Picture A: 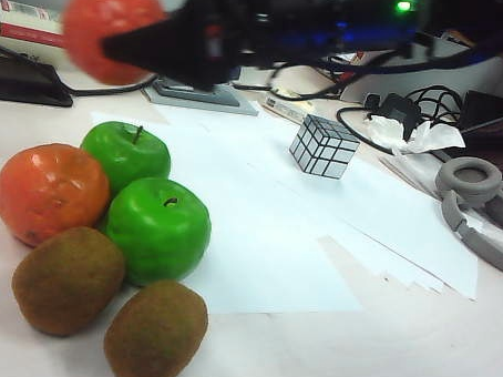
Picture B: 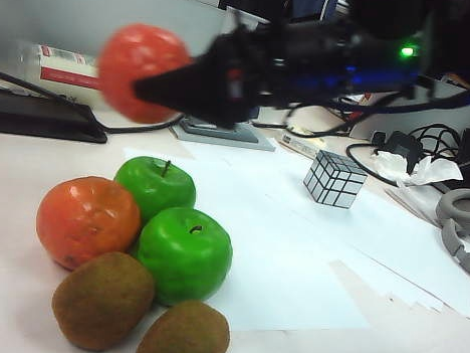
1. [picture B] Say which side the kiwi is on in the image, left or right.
left
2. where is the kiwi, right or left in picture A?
left
